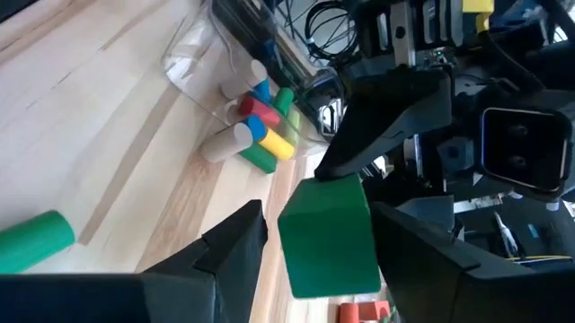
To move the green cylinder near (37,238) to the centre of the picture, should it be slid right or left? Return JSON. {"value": "right"}
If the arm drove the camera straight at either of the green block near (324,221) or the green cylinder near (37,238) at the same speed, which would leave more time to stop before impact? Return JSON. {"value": "the green cylinder"}
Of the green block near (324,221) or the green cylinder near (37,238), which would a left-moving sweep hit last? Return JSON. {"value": "the green cylinder"}
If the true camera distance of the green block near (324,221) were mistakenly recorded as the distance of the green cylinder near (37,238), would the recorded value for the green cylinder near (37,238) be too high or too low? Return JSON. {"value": "too low"}
